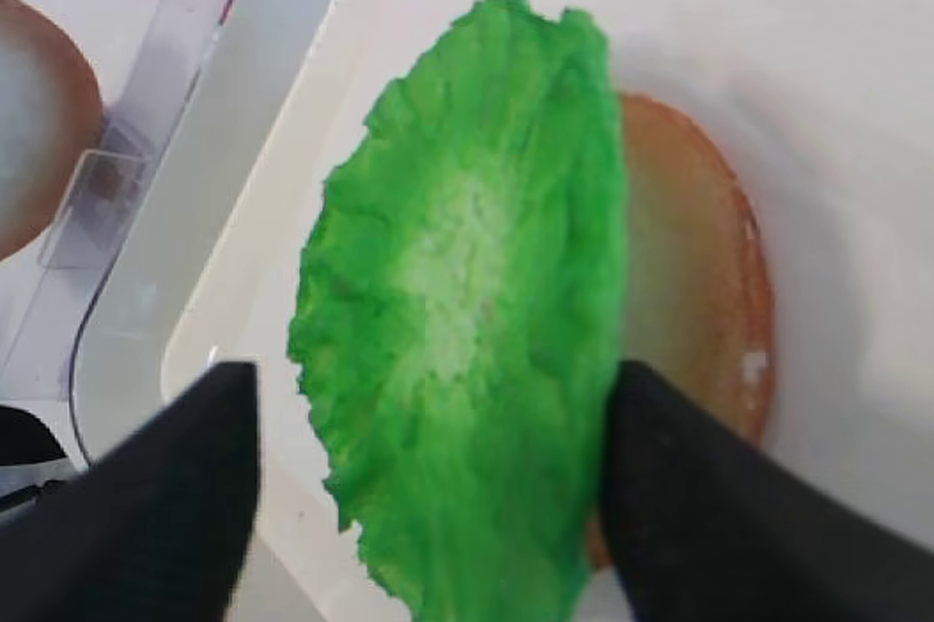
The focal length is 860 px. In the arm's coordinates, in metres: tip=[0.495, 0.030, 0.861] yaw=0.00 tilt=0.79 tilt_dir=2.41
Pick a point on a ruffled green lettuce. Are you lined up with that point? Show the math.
Ruffled green lettuce: pixel (470, 303)
Going straight down, the gripper lands at: (462, 414)
Offset right in the picture ~ 0.001 m
Offset up in the picture ~ 0.017 m
Picture right, in the arm's axes = (cos(yaw), sin(yaw)) = (cos(0.00), sin(0.00)) = (1.000, 0.000)
Picture up, in the arm's axes = (-sin(yaw), cos(yaw)) = (0.000, 1.000)
Move = offset right * picture right + offset up * picture up = 0.001 * (1.000, 0.000) + 0.017 * (0.000, 1.000) = (0.001, 0.017) m
New position = tip + move = (0.495, 0.030) + (0.001, 0.017) = (0.496, 0.047) m
Length of the move = sqrt(0.001**2 + 0.017**2) = 0.017 m
Lined up (within 0.02 m)? 0.017 < 0.02, so yes
